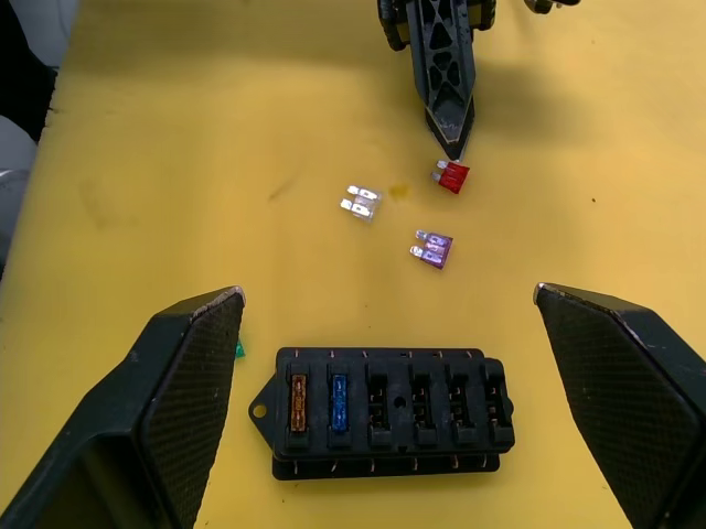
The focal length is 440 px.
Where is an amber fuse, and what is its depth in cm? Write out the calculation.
Position in the image: (297, 403)
Edges: (298, 375), (298, 432)
Apparent size = 432 − 375 = 57 px
True size ≈ 1.9 cm
Depth = focal length × true size / apparent size = 440 × 1.9 / 57 = 14.7 cm
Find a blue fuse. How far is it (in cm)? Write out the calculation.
Position in the image: (339, 403)
Edges: (339, 374), (339, 432)
Apparent size = 432 − 374 = 58 px
True size ≈ 2.0 cm
Depth = focal length × true size / apparent size = 440 × 2.0 / 58 = 15.2 cm
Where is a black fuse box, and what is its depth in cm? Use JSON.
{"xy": [387, 429], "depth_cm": 15.8}
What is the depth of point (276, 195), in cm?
21.6
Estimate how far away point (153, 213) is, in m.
0.200
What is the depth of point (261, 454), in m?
0.168
